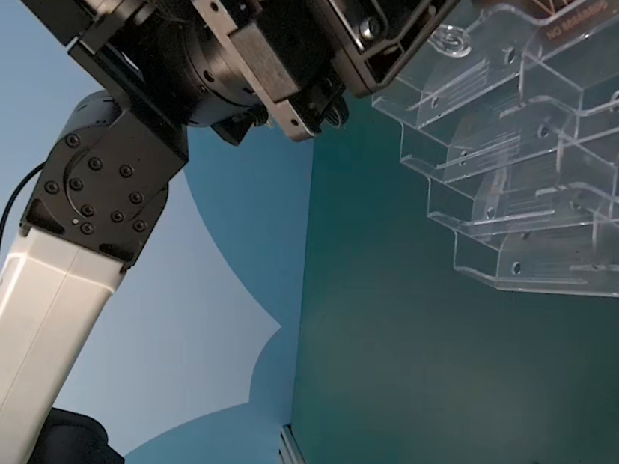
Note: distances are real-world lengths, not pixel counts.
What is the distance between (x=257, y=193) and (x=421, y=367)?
434 millimetres

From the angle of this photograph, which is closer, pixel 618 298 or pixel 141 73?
pixel 618 298

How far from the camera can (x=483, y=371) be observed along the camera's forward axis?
331 millimetres

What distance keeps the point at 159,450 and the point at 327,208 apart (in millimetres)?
459

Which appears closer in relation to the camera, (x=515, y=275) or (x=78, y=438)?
(x=515, y=275)

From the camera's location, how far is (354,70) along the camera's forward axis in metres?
0.186

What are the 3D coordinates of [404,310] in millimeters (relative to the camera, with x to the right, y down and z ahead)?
(87, 66, 448)

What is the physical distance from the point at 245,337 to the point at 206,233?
17.0 centimetres

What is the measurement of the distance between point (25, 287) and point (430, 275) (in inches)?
11.13

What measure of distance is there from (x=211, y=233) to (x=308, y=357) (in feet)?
0.749

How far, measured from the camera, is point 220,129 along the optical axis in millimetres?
269

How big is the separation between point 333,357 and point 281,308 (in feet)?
0.665

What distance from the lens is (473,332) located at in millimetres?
345

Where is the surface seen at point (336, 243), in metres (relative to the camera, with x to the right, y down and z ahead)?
(0.037, 0.013, 0.633)

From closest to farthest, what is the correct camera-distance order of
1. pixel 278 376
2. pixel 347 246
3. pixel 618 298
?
1. pixel 618 298
2. pixel 347 246
3. pixel 278 376

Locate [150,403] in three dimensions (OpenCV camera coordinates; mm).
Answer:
(-244, 248, 788)

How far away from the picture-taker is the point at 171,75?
0.252 meters

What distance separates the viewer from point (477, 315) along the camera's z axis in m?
0.341

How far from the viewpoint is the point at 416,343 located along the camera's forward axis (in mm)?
421

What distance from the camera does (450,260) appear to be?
14.82 inches

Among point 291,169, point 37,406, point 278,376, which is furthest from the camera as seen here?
point 278,376

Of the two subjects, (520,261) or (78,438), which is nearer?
(520,261)

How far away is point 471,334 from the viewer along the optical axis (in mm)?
345
